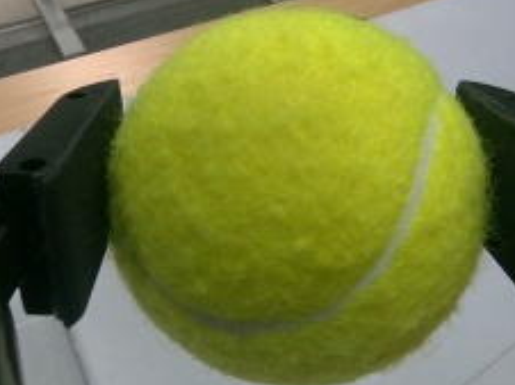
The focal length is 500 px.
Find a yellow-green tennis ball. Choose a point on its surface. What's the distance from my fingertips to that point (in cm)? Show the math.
Where the fingertips would meet: pixel (277, 135), depth ≈ 10.8 cm
Yellow-green tennis ball: pixel (299, 165), depth ≈ 7.4 cm
Ahead = object depth - fingertip depth = 7.4 - 10.8 = -3.4 cm
Right of the fingertips ≈ 0.2 cm
Down from the fingertips ≈ 0.6 cm
Distance = √(ahead² + right² + down²) = √((-3.4)² + 0.2² + 0.6²) = 3.5 cm
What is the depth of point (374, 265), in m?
0.07
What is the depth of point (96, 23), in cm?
172.7
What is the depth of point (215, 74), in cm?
8.2
